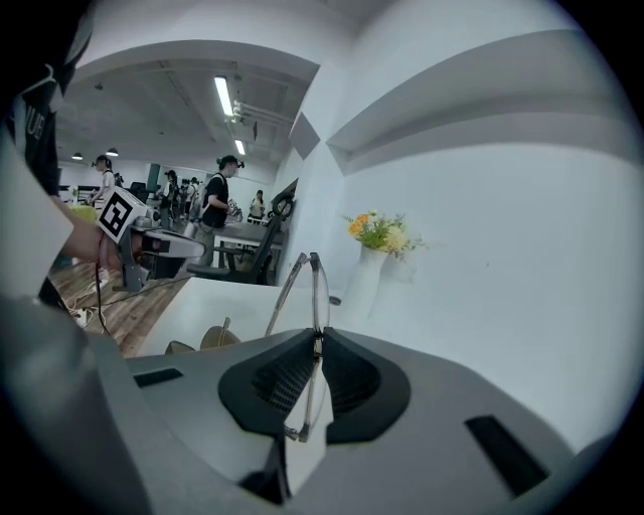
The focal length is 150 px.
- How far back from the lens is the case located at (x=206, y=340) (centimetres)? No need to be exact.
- The case located at (x=206, y=340) is at a depth of 20 cm.
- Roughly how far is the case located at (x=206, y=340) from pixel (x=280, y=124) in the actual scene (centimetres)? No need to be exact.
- Taking depth into account, the case located at (x=206, y=340) and pixel (x=280, y=124) are 384 cm apart.
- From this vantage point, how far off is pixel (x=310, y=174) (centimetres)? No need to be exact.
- The camera sees pixel (x=310, y=174) at a depth of 80 cm.
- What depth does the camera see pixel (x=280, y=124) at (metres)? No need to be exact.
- Pixel (x=280, y=124) appears at a camera distance of 2.61 m.
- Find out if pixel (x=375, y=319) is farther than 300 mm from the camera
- Yes
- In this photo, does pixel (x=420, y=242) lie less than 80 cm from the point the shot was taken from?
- Yes
